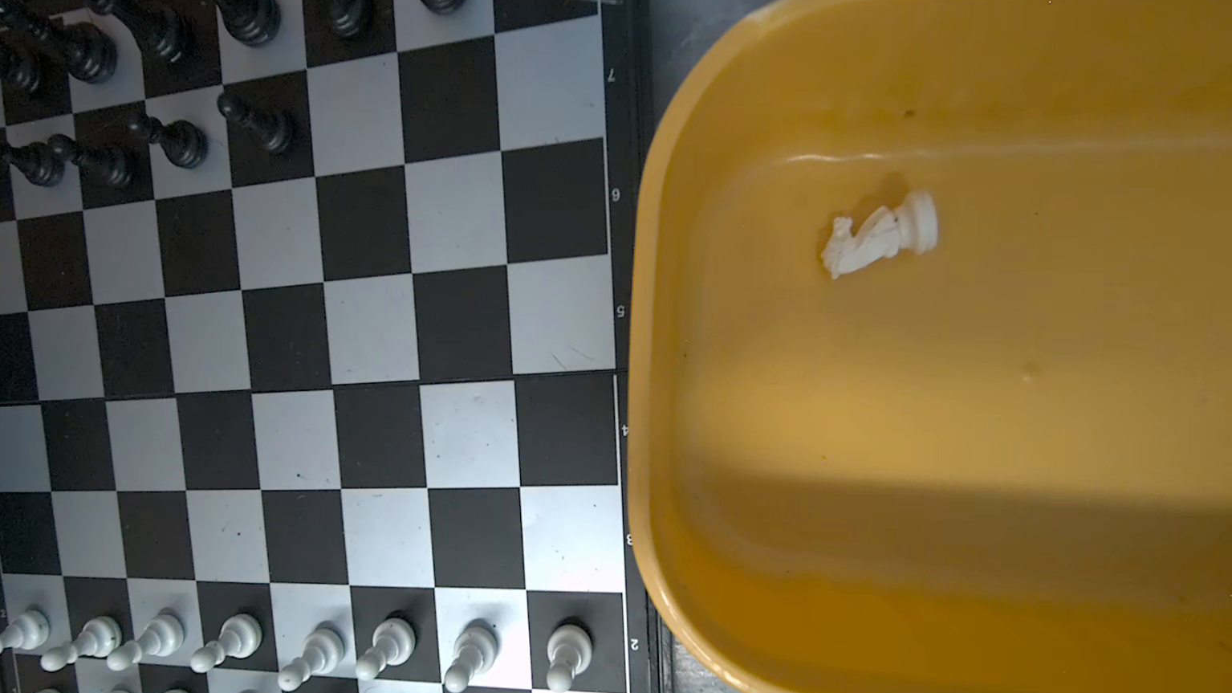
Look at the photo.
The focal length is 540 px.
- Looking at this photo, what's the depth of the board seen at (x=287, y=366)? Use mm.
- It's 207 millimetres away.
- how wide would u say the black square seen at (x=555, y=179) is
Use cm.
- I'd say 3 centimetres.
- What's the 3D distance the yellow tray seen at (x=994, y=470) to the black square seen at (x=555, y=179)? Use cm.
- Around 17 centimetres, point to point.
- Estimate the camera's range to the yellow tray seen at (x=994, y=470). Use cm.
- About 18 centimetres from the camera.
